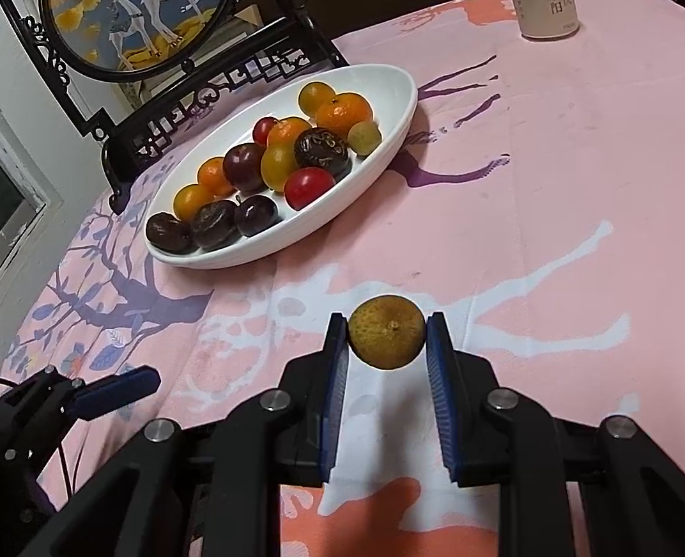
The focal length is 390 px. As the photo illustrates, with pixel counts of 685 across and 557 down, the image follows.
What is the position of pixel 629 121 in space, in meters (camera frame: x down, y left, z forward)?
(-0.094, -0.179, 0.183)

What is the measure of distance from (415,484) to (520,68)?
322 mm

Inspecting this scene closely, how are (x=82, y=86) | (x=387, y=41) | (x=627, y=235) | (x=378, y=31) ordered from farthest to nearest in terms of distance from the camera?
(x=82, y=86), (x=378, y=31), (x=387, y=41), (x=627, y=235)

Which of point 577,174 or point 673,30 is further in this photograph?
point 673,30

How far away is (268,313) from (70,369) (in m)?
0.240

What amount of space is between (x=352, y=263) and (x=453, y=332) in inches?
3.07

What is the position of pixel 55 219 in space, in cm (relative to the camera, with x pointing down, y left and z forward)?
(-16.7, 104.9, 113.2)

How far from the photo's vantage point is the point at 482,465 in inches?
2.60

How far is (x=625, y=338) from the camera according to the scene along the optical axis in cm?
12.5

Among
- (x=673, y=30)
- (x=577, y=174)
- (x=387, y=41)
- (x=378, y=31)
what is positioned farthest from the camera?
(x=378, y=31)

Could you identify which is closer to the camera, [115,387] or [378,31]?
[115,387]

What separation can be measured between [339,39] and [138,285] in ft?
1.618

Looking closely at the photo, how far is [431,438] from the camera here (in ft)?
0.471

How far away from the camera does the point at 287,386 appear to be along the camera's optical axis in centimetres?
9.3

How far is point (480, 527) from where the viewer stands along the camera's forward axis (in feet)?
0.369

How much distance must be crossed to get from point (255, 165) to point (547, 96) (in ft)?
0.753

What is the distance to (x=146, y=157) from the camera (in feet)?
1.786

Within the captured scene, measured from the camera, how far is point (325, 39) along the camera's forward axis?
437 millimetres

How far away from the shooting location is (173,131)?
0.524 metres

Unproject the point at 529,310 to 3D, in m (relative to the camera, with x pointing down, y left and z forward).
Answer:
(0.016, -0.080, 0.156)

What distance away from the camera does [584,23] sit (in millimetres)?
285

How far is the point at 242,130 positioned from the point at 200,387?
0.943 ft

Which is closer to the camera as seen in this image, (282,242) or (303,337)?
(303,337)
